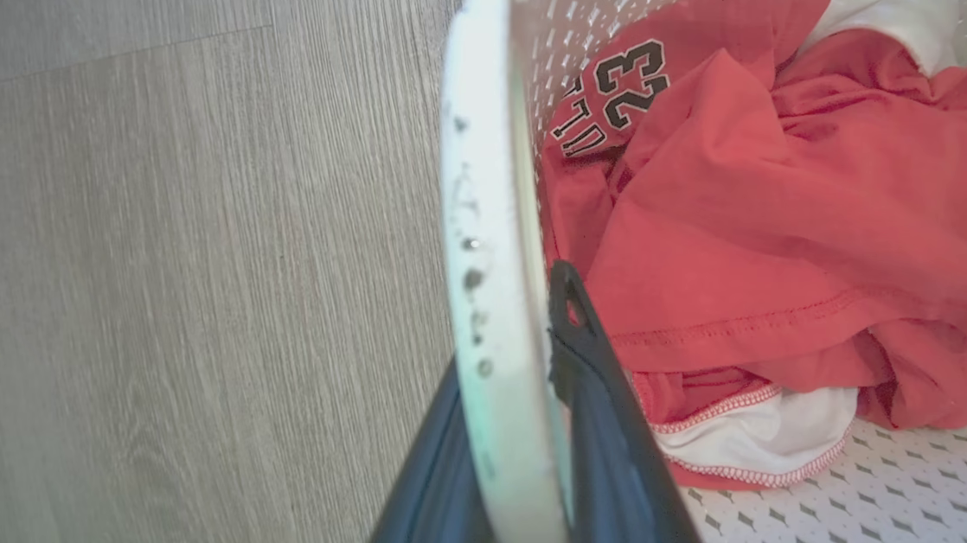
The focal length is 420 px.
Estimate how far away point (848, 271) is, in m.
0.147
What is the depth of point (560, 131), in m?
0.182
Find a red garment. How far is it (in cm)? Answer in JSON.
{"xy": [820, 223], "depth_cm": 13.5}
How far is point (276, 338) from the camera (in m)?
0.232
